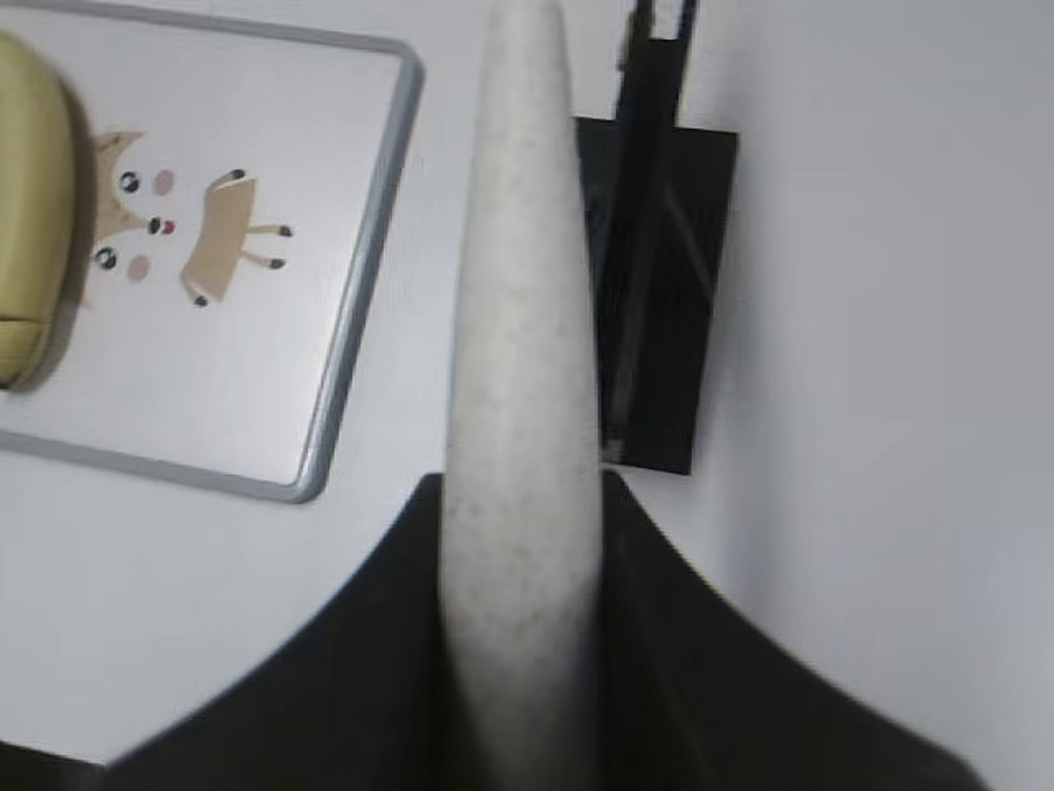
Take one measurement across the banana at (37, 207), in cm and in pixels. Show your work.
Actual size ≈ 14.5 cm
Endpoints: (37, 58), (37, 365)
Apparent size = 365 − 58 = 307 px
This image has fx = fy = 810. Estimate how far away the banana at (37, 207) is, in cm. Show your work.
Distance from the camera = focal length × actual size ÷ apparent size = 810 × 14.5 ÷ 307 = 38.3 cm
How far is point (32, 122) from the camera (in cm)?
37.3
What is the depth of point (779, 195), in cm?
36.7
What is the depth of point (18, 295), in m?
0.359
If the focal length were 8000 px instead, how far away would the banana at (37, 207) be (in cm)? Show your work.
Distance from the camera = focal length × actual size ÷ apparent size = 8000 × 14.5 ÷ 307 = 377.9 cm
